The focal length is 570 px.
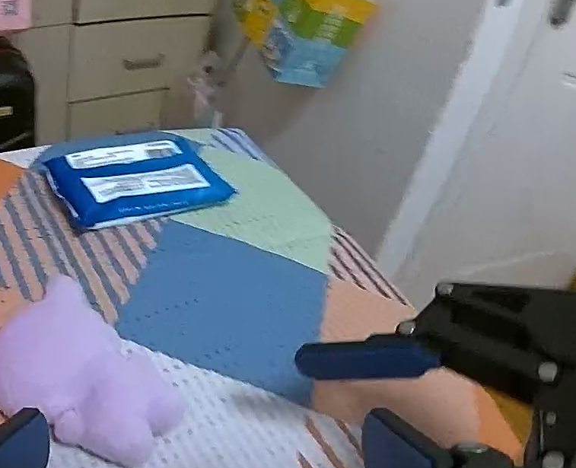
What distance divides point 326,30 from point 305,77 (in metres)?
0.103

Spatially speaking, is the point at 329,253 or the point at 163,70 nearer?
the point at 329,253

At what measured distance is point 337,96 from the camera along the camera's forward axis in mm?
1020

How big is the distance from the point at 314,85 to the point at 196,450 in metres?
0.825

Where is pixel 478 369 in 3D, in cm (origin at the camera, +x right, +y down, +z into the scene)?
(7.4, 4.9, 20.4)

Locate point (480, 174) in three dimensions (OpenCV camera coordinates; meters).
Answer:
(0.359, -0.113, 1.012)

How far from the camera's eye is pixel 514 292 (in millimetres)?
221

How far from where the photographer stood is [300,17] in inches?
34.86

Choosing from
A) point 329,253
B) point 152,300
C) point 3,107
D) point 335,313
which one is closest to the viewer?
point 152,300

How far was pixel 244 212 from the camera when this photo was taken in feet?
1.456

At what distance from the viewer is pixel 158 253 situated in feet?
1.246

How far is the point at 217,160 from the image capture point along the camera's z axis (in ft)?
1.622

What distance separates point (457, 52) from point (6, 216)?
682 mm

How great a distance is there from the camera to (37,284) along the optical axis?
327 millimetres

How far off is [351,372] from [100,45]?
108.8 centimetres

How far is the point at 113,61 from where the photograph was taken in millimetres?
1173

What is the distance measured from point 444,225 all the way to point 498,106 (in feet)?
0.870

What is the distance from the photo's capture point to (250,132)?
1274mm

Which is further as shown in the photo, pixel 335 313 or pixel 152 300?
pixel 335 313

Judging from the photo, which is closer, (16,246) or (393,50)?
(16,246)

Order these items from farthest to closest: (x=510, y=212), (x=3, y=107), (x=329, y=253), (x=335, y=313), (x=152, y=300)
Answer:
(x=510, y=212)
(x=3, y=107)
(x=329, y=253)
(x=335, y=313)
(x=152, y=300)

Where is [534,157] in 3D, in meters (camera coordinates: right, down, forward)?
(0.503, -0.161, 1.070)

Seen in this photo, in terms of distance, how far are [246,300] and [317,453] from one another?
115mm
